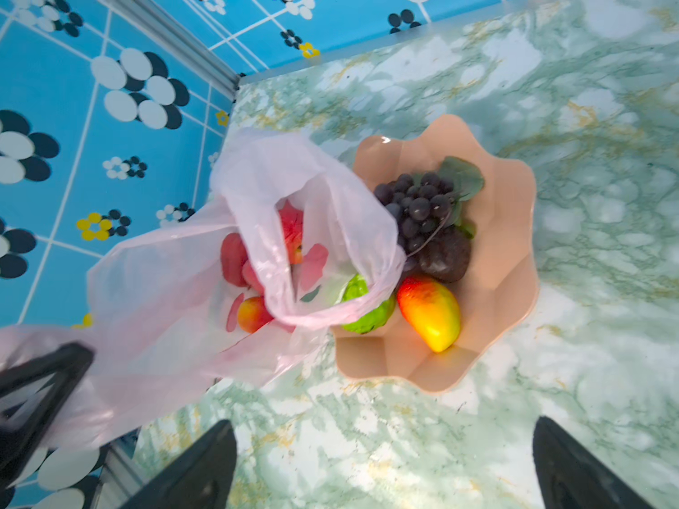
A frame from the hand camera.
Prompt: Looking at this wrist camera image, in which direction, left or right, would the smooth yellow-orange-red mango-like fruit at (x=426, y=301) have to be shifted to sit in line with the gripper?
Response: left

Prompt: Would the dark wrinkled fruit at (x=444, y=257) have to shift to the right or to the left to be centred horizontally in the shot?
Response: left

